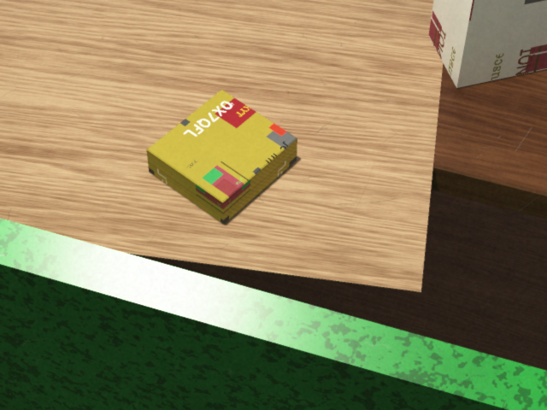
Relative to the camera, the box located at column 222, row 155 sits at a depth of 86.3 cm.
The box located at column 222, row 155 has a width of 8.4 cm.
